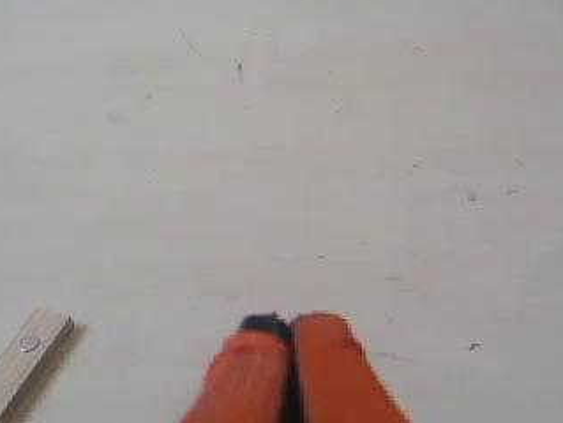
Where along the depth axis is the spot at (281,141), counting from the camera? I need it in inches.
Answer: 18.1 in
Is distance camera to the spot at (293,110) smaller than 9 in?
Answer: no
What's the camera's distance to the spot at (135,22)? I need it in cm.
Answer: 59.5 cm
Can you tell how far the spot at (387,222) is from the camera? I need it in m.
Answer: 0.399 m
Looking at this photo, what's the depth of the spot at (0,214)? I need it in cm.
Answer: 43.7 cm
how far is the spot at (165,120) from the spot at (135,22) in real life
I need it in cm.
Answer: 13.9 cm
